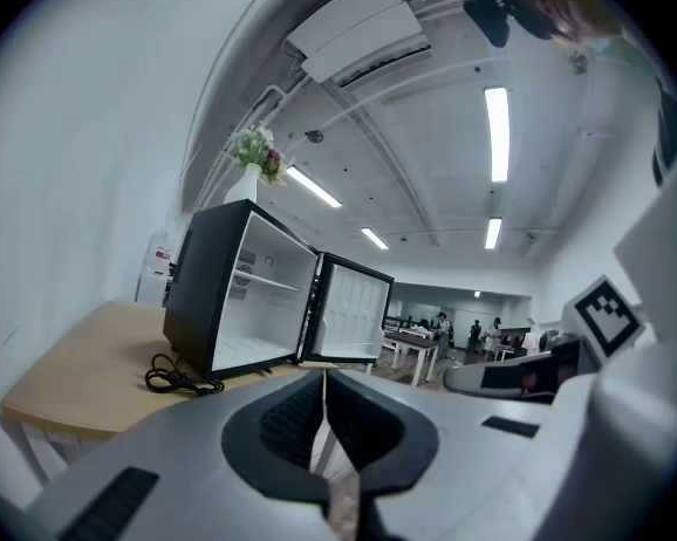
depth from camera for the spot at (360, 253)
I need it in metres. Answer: ~5.51 metres.
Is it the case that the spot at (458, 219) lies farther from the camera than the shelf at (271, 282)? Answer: Yes.
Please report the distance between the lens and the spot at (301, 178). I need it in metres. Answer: ~2.75 metres.
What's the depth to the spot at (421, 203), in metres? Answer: ~3.52 metres.
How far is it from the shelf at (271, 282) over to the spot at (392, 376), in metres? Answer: ~3.05 metres.
